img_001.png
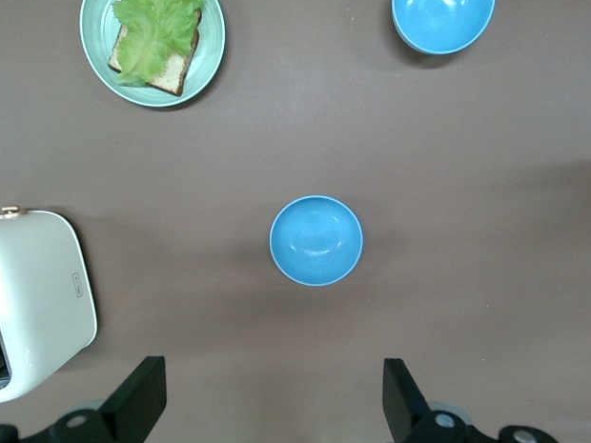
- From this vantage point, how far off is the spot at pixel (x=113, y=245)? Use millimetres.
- Roughly 587 millimeters.
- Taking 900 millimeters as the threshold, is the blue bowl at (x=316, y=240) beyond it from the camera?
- Nope.
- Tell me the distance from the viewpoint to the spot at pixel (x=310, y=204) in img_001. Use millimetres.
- Roughly 554 millimeters.
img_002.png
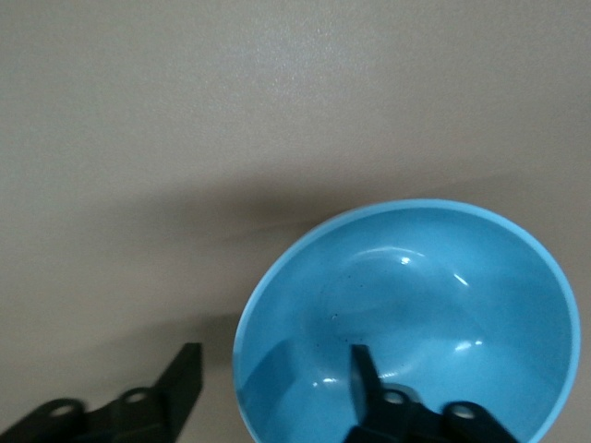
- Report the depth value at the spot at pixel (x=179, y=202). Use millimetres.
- Roughly 171 millimeters.
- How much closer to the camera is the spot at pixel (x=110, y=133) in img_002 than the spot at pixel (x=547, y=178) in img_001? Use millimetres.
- 400 millimeters.
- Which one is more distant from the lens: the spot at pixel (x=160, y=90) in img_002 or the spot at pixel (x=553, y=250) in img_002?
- The spot at pixel (x=553, y=250) in img_002.
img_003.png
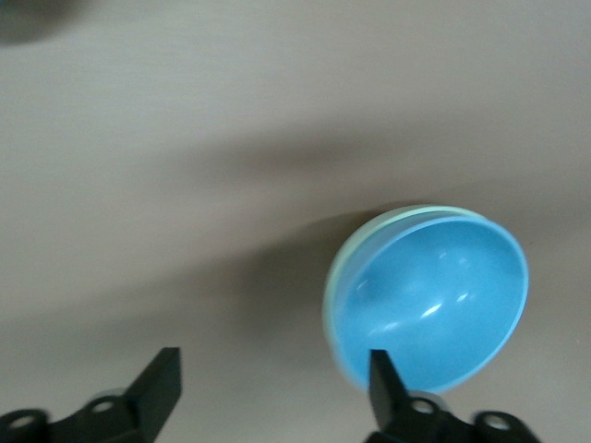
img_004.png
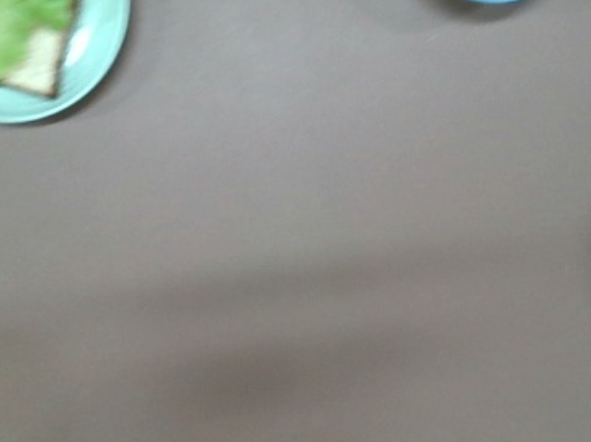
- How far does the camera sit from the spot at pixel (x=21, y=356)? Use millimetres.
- Roughly 567 millimeters.
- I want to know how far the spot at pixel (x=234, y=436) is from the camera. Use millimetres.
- Roughly 581 millimeters.
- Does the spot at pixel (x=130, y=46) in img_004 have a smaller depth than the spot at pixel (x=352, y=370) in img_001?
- Yep.
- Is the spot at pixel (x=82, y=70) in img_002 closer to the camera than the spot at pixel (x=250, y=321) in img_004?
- Yep.
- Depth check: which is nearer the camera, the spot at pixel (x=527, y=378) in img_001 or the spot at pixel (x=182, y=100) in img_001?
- The spot at pixel (x=182, y=100) in img_001.
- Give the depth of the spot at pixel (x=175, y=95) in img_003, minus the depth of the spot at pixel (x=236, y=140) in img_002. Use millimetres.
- 59 millimeters.
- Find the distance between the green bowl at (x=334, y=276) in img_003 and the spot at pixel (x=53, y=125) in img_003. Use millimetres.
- Roughly 202 millimeters.
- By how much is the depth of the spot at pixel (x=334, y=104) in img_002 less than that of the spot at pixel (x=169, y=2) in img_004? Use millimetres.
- 372 millimeters.
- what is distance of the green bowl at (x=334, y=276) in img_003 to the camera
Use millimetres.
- Roughly 240 millimeters.
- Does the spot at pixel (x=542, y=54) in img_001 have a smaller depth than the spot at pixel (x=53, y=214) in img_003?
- Nope.
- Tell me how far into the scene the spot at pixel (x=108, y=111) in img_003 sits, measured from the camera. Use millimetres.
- Roughly 223 millimeters.
